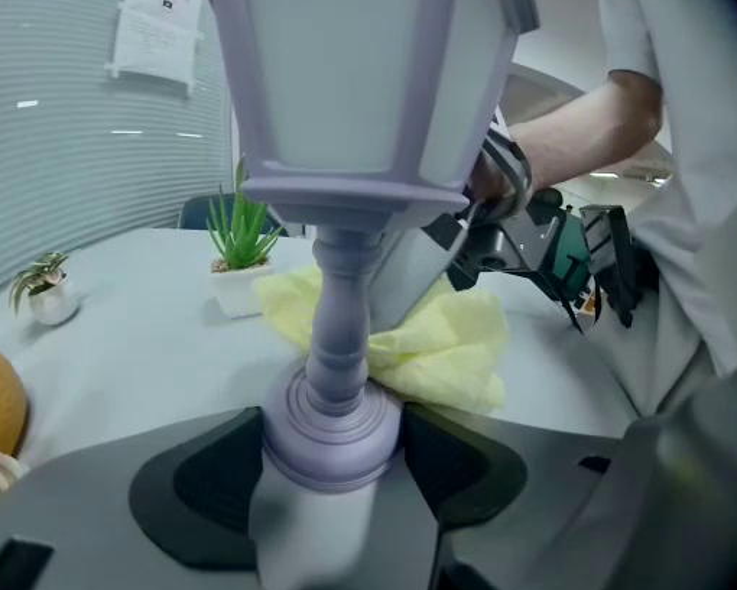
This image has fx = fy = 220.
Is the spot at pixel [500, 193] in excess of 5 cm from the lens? yes
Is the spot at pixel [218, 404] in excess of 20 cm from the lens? no
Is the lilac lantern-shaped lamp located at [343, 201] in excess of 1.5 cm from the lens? yes
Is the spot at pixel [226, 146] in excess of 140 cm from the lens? no
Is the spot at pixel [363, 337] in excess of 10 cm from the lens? no
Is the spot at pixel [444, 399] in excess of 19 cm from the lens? no
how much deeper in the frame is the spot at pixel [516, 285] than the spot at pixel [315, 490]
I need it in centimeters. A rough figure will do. 27
